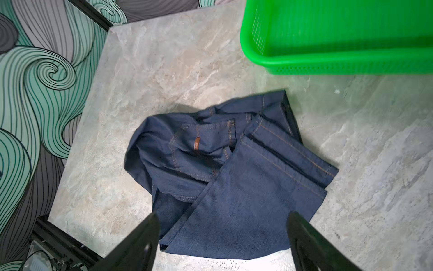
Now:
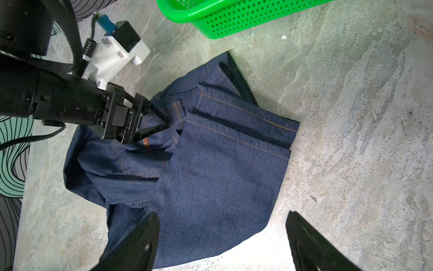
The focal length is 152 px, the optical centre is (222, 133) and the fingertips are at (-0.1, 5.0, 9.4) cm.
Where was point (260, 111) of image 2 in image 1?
[306, 151]
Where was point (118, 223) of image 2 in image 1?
[163, 209]
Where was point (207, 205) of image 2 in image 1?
[245, 216]
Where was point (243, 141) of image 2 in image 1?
[287, 172]
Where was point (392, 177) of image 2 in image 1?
[410, 237]
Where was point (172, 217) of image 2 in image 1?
[215, 218]
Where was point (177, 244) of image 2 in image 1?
[217, 241]
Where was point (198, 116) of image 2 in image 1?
[254, 142]
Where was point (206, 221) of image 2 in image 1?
[243, 229]
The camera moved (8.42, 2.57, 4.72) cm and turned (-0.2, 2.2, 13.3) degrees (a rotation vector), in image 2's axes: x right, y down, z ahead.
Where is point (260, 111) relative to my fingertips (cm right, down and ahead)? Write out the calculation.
Match in image 1: (306, 151)
Lens distortion: small
Without the rotation = (306, 151) rotated by (0.2, -2.2, -13.3) degrees = (300, 131)
Disparity in x = 300 − 260 = 40 px
Pixels from centre = 300 − 222 = 78 px
Depth = (focal length × move right − pixels from centre × move ahead) ÷ disparity = (152 × 8.42 − 78 × 4.72) ÷ 40 = (1279.84 − 368.16) ÷ 40 = 911.68 ÷ 40 = 22.8 cm
Right of the camera ≈ 5.8 cm
Down from the camera ≈ -3.1 cm
From the fingertips = (right, down, depth) − fingertips = (5.8, -3.1, 22.8) − (-0.1, 5.0, 9.4) = (5.9, -8.1, 13.4) cm
Is that point where the fingertips would close? no
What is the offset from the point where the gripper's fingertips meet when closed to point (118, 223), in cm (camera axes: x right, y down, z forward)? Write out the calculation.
Match in image 1: (163, 209)
Lens distortion: small
Without the rotation = (163, 209) rotated by (0.2, -2.2, -13.3) degrees = (176, 222)
Disparity in x = 176 − 118 = 58 px
Pixels from centre = 176 − 222 = -46 px
Depth = (focal length × move right − pixels from centre × move ahead) ÷ disparity = (152 × 8.42 − (-46) × 4.72) ÷ 58 = (1279.84 − (-217.12)) ÷ 58 = 1496.96 ÷ 58 = 25.8 cm
Right of the camera ≈ -17.6 cm
Down from the camera ≈ 14.3 cm
From the fingertips = (right, down, depth) − fingertips = (-17.6, 14.3, 25.8) − (-0.1, 5.0, 9.4) = (-17.5, 9.3, 16.4) cm
Is that point where the fingertips would close? no
